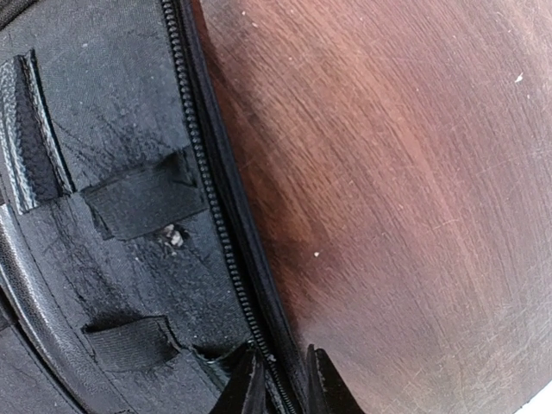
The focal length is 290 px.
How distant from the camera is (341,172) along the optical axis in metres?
0.089

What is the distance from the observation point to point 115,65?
76 millimetres

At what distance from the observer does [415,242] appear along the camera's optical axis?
3.79 inches

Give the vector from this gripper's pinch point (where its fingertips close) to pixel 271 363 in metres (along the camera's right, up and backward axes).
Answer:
(-0.005, -0.008, -0.011)

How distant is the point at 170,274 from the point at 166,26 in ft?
0.266

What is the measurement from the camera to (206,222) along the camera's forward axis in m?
0.089

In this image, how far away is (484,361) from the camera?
0.119 m

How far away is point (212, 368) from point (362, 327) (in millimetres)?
63

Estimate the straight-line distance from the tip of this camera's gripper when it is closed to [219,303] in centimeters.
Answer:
3.1

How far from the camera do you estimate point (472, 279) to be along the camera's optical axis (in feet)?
0.337

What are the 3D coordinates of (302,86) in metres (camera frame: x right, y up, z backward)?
(0.007, 0.035, -0.081)

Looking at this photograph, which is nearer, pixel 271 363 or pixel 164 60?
pixel 164 60

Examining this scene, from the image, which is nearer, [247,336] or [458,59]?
[458,59]

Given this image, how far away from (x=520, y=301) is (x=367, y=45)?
0.141 m

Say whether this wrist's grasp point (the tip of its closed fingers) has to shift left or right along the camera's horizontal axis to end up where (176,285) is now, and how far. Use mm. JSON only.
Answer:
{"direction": "left", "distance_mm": 38}

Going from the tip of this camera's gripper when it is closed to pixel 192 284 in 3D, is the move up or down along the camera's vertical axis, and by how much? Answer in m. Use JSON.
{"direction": "up", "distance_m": 0.028}

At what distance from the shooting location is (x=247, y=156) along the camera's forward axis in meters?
0.086

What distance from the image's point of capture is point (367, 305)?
0.336 feet

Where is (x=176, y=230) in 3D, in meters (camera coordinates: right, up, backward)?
(-0.033, -0.008, -0.089)

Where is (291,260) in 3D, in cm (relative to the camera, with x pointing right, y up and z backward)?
(0.4, -1.8, -9.6)

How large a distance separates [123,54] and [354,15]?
7.3cm

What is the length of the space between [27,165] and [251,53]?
0.089 metres

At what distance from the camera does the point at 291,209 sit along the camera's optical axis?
0.299 feet

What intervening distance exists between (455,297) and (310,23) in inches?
4.62
